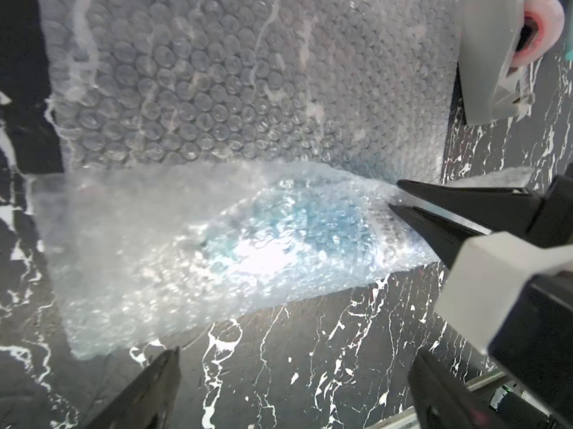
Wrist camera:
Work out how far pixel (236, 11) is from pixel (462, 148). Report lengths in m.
0.260 m
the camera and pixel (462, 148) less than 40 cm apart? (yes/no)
Yes
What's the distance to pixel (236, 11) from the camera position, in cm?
16.7 cm
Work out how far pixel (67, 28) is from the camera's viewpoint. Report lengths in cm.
13.6 cm
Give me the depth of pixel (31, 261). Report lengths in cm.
15.0 cm
